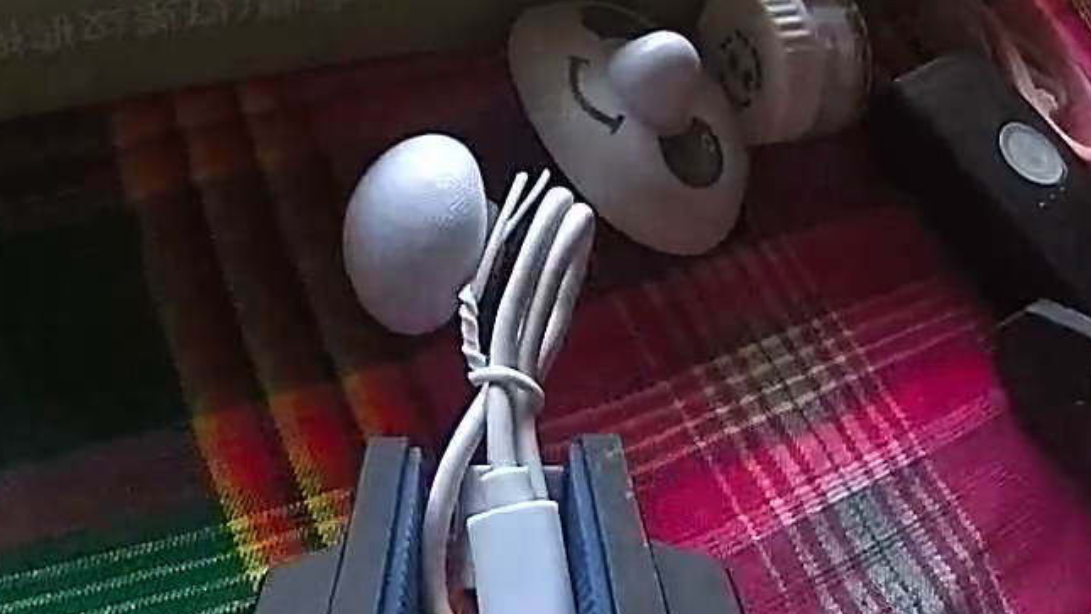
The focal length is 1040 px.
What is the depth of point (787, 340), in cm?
15.1
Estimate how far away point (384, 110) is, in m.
0.163
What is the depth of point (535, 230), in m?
0.122
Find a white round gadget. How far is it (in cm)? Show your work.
Pixel: (420, 208)
Endpoints: (377, 321), (450, 137)
Size in the image = sqrt((450 - 377)^2 + (321 - 137)^2) = 198 px
Physical size: about 2.5 cm
Distance from the camera = focal length * physical size / size in the image = 1040 * 2.5 / 198 = 13.1 cm
